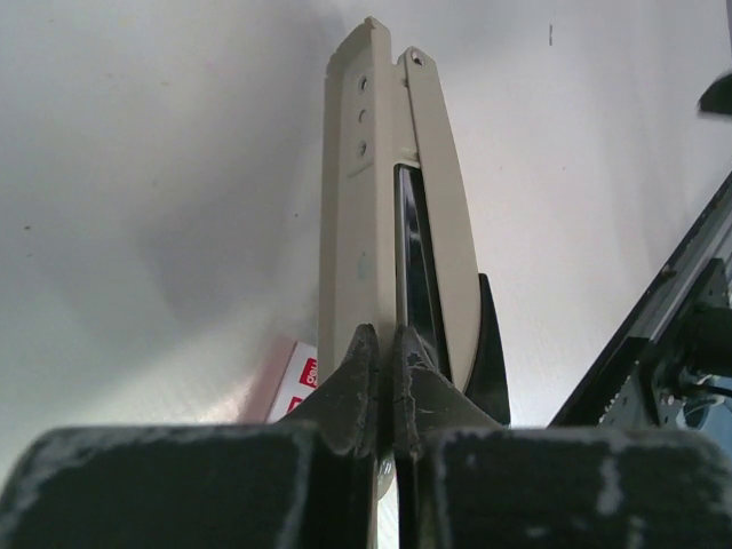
Operator: More than 20 centimetres between the camera and point (77,277)?
A. No B. Yes
Robot: A
Operator: Please report the distance between the lens and point (436,428).
A. 7.5 centimetres B. 15.3 centimetres
Robot: A
Operator: Work out how far point (112,272) is from the camera's viewpoint.
A. 2.3 centimetres B. 15.7 centimetres C. 8.2 centimetres D. 4.3 centimetres
Robot: B
Operator: I'd like the distance from the camera to point (10,458).
A. 14.3 centimetres B. 5.4 centimetres C. 8.8 centimetres
Robot: A
Operator: how far away is point (622,74) from the camera in this shot
A. 35.7 centimetres B. 22.5 centimetres
Robot: A
Operator: Give the 3D distance separating point (77,277) and point (112,336).
A. 2.1 centimetres B. 3.2 centimetres
Robot: A
Operator: In this picture, how far from the camera is point (112,336)?
A. 15.7 centimetres B. 7.2 centimetres C. 34.5 centimetres D. 75.5 centimetres
Robot: A
Operator: What's the depth of point (65,382) in this frame?
A. 10.7 centimetres B. 15.0 centimetres C. 7.7 centimetres
Robot: B
